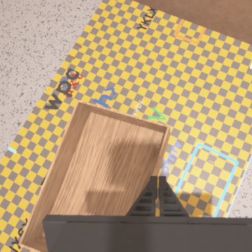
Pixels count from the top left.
### Before grasping the tray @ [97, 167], does the gripper need to go left?
yes

### How far must the jaws travel forward to reach the level of the tray (centimetres)?
11.5 cm

